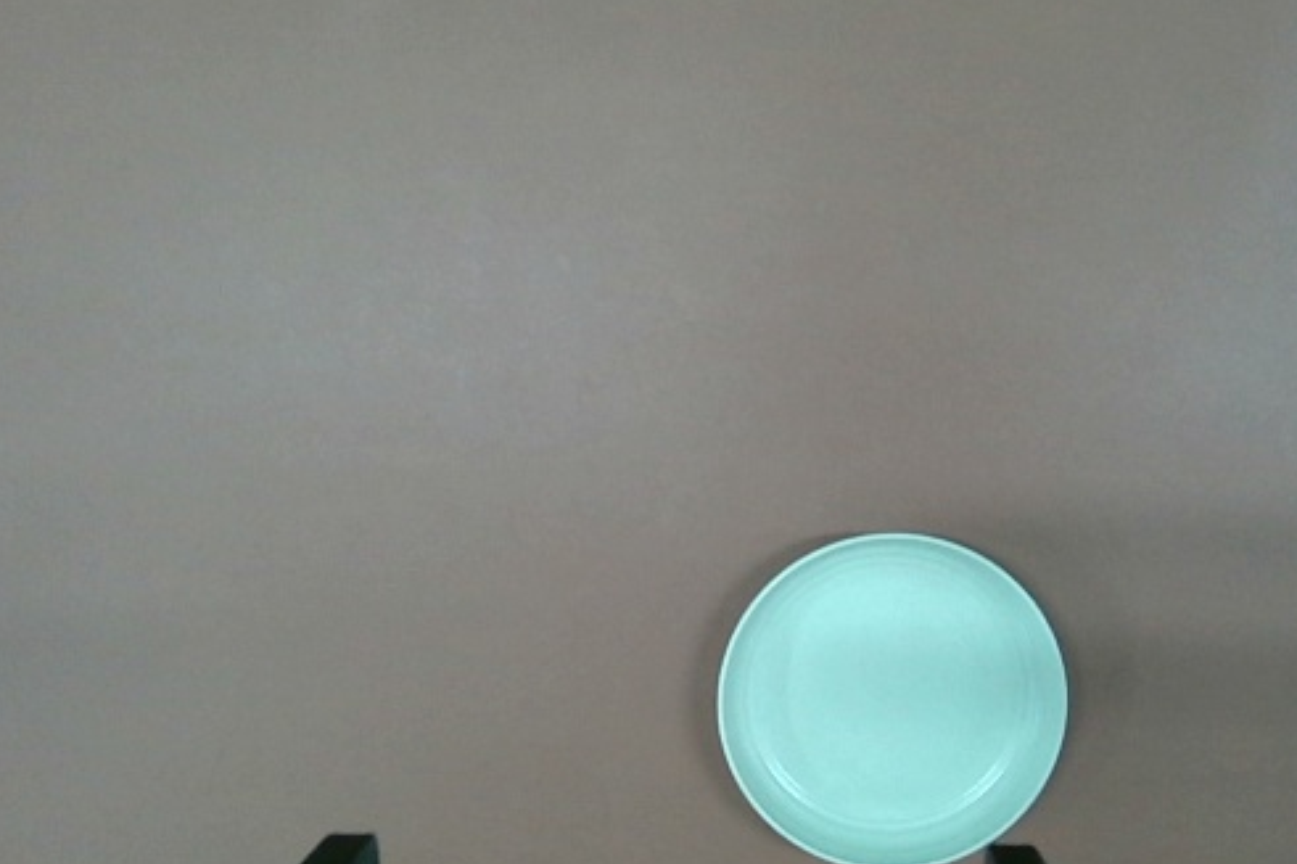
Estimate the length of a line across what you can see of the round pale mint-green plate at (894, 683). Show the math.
Physical size: about 19.8 cm
Opposite edges: (719, 702), (1065, 702)
Size in the image = 1065 - 719 = 346 px
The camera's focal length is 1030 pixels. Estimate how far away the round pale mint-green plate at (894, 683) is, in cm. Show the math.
Depth = focal length * physical size / size in the image = 1030 * 19.8 / 346 = 58.9 cm
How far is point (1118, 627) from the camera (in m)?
0.60
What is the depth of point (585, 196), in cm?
58.5
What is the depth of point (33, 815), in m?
0.62
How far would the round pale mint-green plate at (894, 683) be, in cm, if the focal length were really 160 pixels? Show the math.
Depth = focal length * physical size / size in the image = 160 * 19.8 / 346 = 9.2 cm
